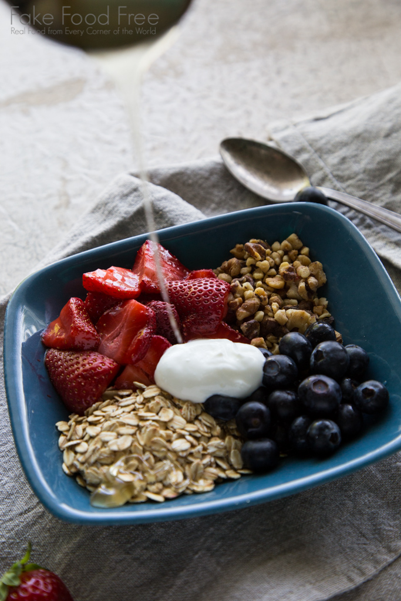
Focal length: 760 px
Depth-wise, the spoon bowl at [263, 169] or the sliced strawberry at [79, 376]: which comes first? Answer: It's the sliced strawberry.
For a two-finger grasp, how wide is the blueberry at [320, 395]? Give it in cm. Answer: Maybe 1.7 centimeters.
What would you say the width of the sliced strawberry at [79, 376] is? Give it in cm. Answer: 2.6 centimeters
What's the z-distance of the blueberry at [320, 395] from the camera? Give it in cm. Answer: Approximately 28.4 centimeters.
